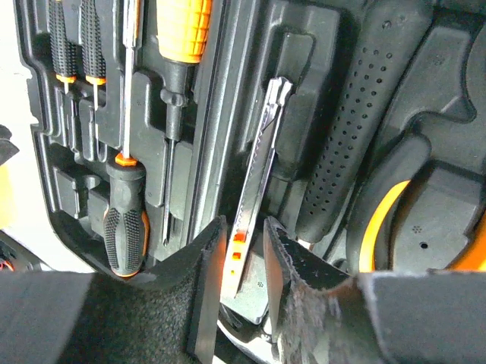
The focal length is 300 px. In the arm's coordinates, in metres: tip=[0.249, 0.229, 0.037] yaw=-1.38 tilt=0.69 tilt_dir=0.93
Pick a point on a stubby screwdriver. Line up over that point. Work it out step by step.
Stubby screwdriver: at (63, 49)
Where the gripper would land: (248, 219)
Gap right in the image ≈ -0.129 m
Gap up in the image ≈ 0.083 m
Image right, in the arm's axes = (cos(yaw), sin(yaw)) = (cos(-1.38), sin(-1.38)) = (0.190, -0.982)
Image up, in the arm's axes = (-sin(yaw), cos(yaw)) = (0.982, 0.190)
Move = gap right × image right + gap up × image up = -0.129 × (0.190, -0.982) + 0.083 × (0.982, 0.190) = (0.057, 0.142) m
New position = tip + move = (0.249, 0.229) + (0.057, 0.142) = (0.306, 0.371) m
Distance to move = √(0.057² + 0.142²) = 0.153 m
Already lined up (within 0.02 m)? 0.153 ≥ 0.02, so no
